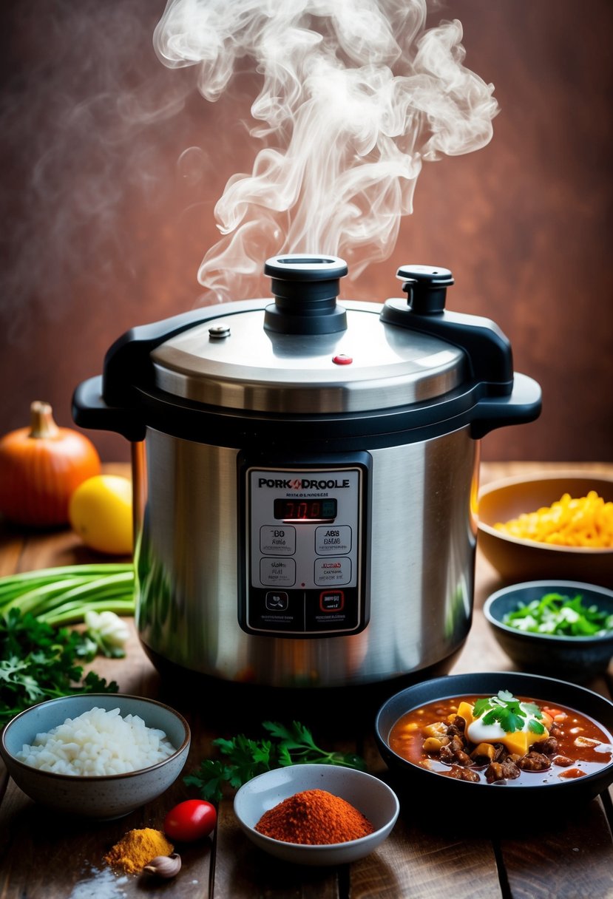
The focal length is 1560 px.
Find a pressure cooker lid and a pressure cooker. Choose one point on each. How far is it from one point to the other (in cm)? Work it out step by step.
Pressure cooker lid: pixel (307, 350), depth ≈ 104.8 cm
Pressure cooker: pixel (307, 477), depth ≈ 100.3 cm
Gap in the image plane ≈ 8.5 cm
Depth gap = 104.8 - 100.3 = 4.5 cm
Distance = √(gap in the image plane² + depth gap²) = √(8.5² + 4.5²) = 9.6 cm
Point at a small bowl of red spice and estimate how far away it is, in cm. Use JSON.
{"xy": [316, 814], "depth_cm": 92.9}
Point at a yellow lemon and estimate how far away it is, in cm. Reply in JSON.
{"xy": [103, 513], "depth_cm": 135.4}
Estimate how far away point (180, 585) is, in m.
1.064
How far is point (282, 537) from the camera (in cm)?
101.4
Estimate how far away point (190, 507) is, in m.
1.042
